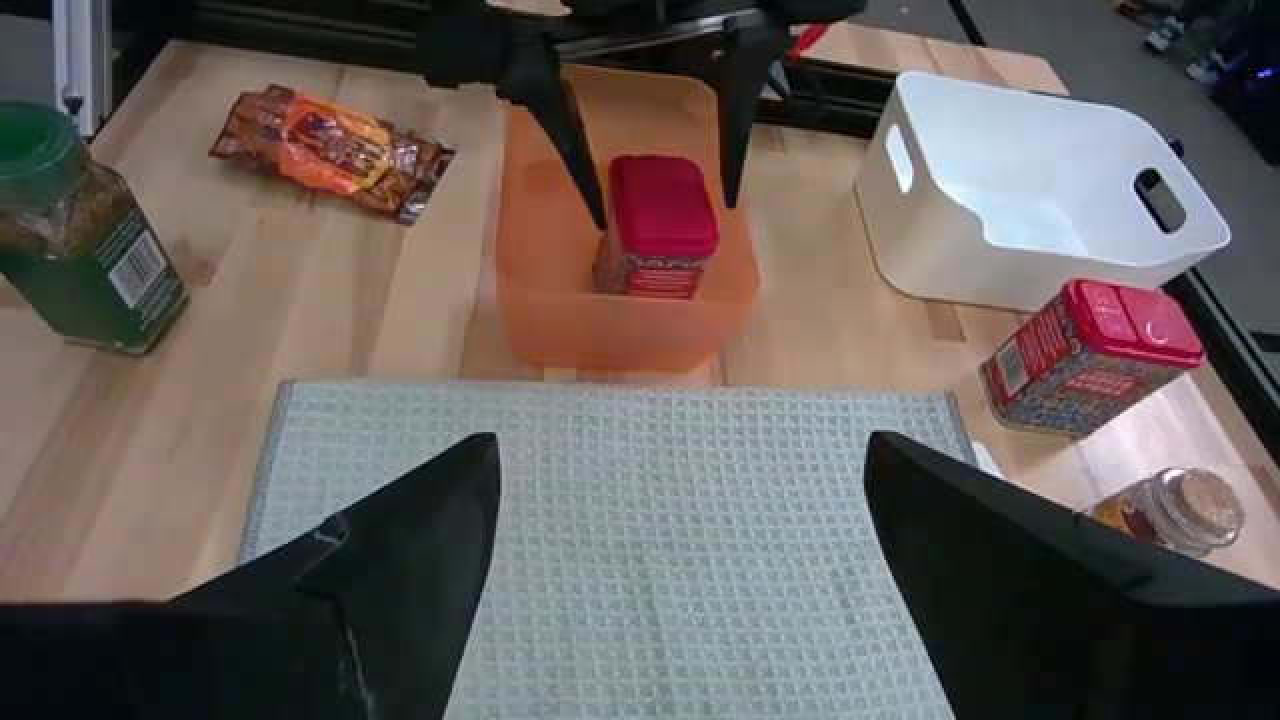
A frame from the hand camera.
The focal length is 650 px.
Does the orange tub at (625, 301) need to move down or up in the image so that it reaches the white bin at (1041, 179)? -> Up
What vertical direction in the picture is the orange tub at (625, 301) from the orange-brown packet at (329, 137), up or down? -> Down
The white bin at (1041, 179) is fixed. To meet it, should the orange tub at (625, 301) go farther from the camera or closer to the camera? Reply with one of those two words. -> Farther
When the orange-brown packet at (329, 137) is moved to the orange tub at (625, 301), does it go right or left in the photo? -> Right
